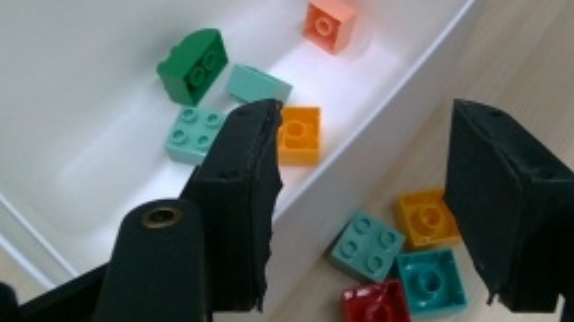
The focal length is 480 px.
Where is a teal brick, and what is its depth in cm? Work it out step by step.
Location: (366, 246)
Endpoints: (342, 234), (392, 262)
Span in the image = √((392 - 342)² + (262 - 234)²) = 57 px
Real span ≈ 3.1 cm
Distance from the camera = focal length · real span / span in the image = 480 · 3.1 / 57 = 26.1 cm
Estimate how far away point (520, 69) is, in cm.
36.6
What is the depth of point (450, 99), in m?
0.348
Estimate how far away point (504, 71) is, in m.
0.364
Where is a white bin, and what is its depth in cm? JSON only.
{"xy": [18, 33], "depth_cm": 23.4}
